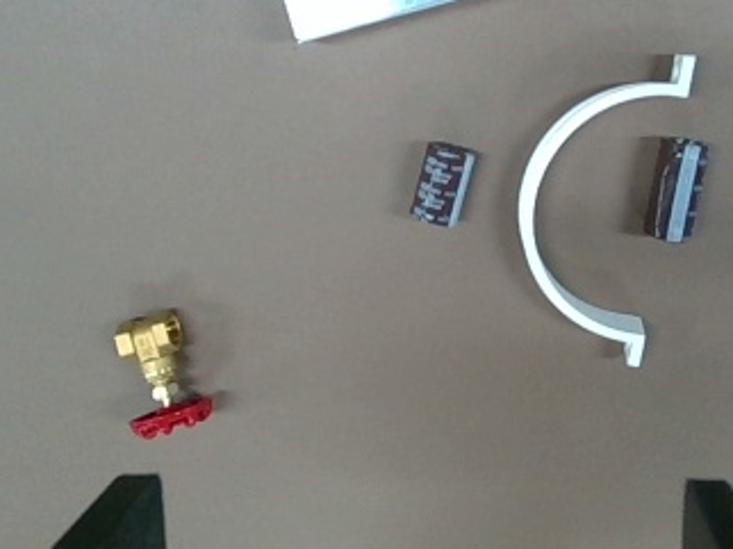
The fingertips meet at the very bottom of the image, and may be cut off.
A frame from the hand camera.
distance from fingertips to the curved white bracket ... 0.41 m
